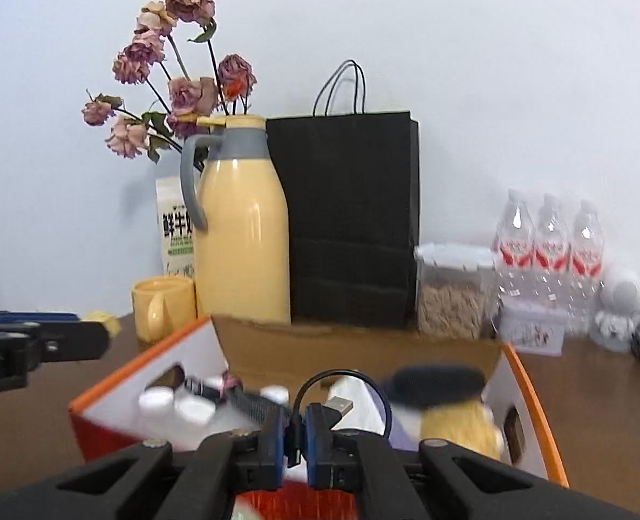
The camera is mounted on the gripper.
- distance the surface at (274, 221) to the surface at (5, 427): 42.1 cm
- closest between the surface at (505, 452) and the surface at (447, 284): The surface at (505, 452)
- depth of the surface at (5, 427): 29.4 cm
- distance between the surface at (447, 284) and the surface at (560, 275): 20.2 cm
